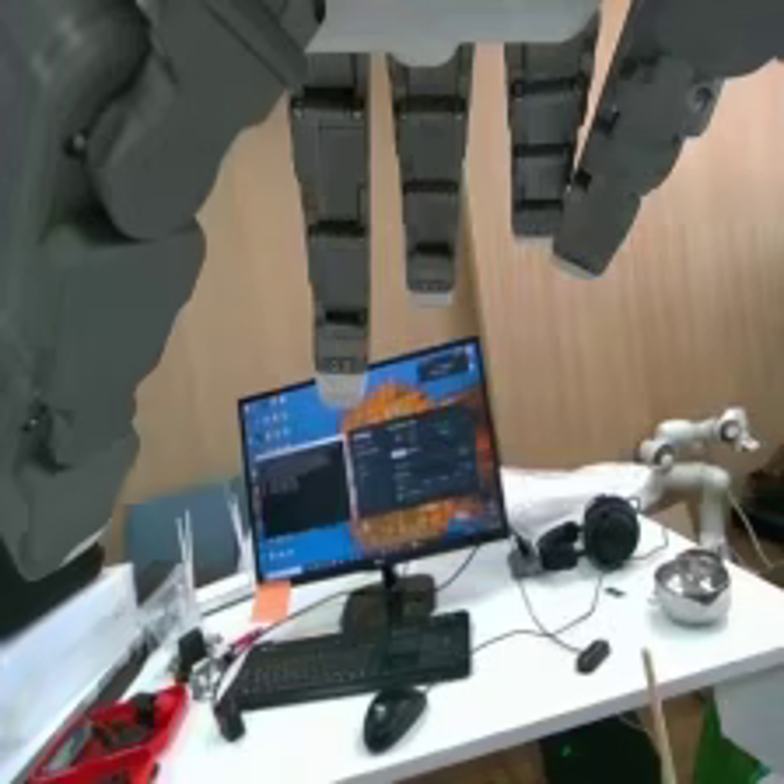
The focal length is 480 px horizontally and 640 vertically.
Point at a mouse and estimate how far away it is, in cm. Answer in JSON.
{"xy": [393, 712], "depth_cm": 67.0}
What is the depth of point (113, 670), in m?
1.097
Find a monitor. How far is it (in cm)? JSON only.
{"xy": [407, 470], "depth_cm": 100.2}
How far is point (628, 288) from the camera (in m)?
2.549
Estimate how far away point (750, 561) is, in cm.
246.3
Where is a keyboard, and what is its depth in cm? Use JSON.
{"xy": [435, 649], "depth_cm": 81.5}
